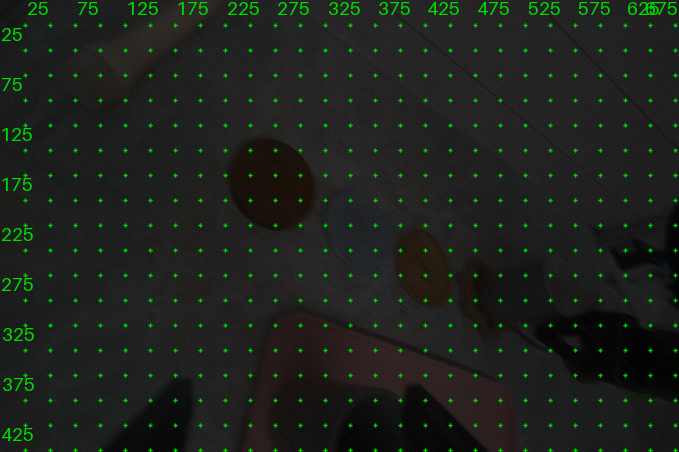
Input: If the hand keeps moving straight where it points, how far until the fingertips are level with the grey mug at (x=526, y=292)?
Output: about 252 mm
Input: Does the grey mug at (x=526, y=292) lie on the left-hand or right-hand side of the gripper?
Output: right
